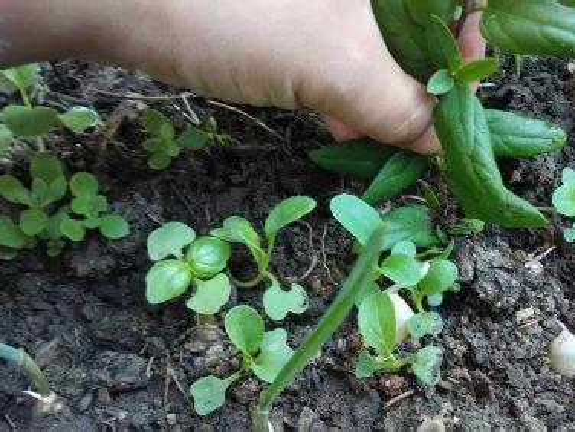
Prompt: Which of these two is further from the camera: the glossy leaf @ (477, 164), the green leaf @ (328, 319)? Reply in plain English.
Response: That would be the glossy leaf.

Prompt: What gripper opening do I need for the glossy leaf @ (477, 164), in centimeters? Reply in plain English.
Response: It measures about 1.6 cm.

